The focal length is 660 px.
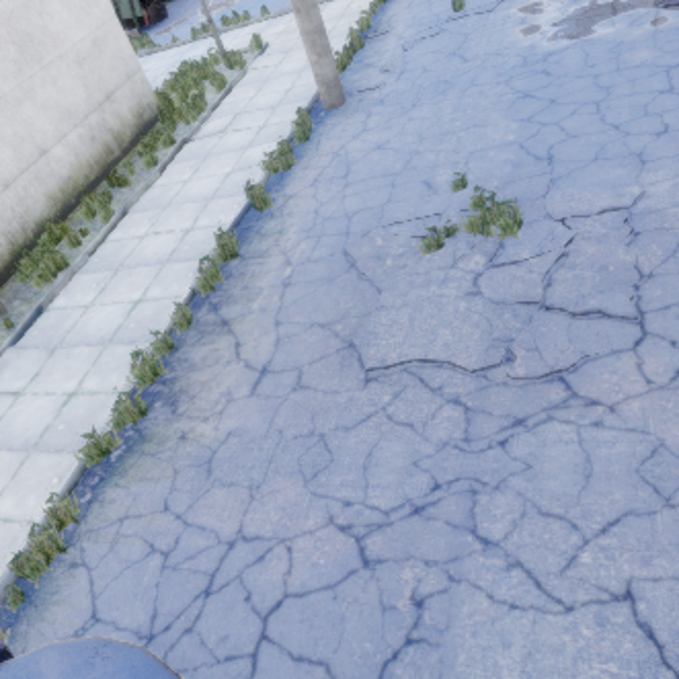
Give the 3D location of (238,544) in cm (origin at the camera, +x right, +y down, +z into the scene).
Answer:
(-96, 194, 608)

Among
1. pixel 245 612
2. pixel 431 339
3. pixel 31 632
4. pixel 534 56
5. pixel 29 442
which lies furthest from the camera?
pixel 534 56

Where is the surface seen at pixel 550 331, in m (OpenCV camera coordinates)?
(2.17, -0.08, 6.98)

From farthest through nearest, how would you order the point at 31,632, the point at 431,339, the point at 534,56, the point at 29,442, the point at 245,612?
the point at 534,56 → the point at 29,442 → the point at 431,339 → the point at 31,632 → the point at 245,612

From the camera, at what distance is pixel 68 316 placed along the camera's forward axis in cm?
1049

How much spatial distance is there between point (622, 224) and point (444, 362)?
2.86 meters

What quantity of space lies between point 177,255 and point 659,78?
8.07m

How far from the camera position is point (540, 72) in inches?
473

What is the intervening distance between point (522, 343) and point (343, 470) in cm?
229

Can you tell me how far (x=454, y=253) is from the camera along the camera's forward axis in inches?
337

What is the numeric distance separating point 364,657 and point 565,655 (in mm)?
1437

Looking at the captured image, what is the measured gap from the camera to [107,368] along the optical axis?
901 centimetres

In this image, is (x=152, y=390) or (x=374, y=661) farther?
(x=152, y=390)

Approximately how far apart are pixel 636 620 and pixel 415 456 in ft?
7.46

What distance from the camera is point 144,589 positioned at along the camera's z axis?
5995 millimetres

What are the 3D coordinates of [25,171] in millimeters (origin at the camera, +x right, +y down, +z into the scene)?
(-6347, -3375, 12917)

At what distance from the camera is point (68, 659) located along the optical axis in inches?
102

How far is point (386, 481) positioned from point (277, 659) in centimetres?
184

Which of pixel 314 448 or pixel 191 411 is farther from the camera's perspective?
pixel 191 411

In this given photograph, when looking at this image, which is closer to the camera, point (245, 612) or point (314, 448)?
point (245, 612)

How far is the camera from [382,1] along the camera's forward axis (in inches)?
733

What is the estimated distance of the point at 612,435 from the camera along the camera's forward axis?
5848 mm

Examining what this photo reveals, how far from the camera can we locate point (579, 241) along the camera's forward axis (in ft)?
25.9
